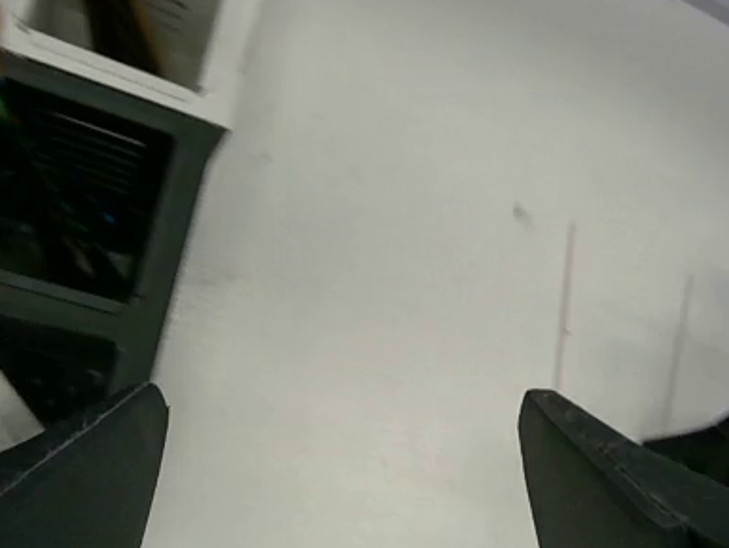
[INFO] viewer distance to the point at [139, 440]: 5.3 inches.
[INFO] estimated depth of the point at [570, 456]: 4.4 inches.
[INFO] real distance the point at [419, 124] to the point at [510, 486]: 10.1 inches.
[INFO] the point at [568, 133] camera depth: 22.8 inches.
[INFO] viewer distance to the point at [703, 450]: 18.4 inches.
